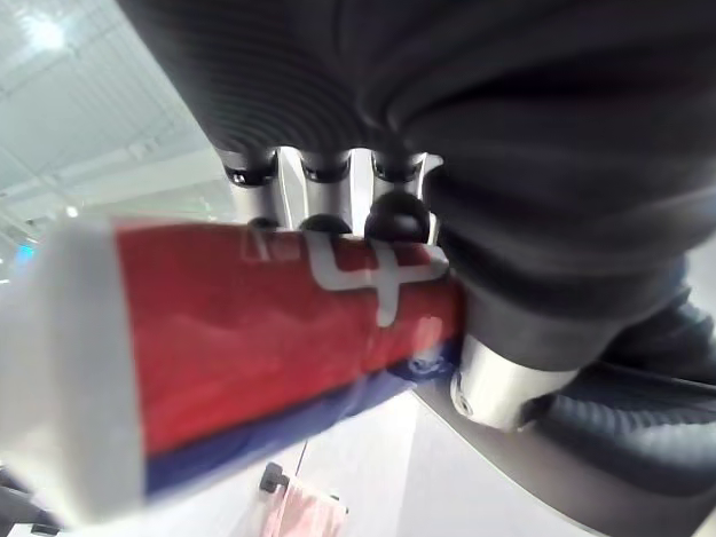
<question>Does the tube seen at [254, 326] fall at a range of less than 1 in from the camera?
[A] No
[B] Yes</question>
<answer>A</answer>
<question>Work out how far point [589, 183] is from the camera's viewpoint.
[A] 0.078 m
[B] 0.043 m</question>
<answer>B</answer>
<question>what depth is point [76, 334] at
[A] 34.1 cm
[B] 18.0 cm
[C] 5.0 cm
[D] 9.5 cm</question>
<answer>C</answer>
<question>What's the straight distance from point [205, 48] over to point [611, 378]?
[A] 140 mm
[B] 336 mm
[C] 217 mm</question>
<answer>A</answer>
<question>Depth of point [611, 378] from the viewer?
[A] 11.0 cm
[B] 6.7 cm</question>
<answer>A</answer>
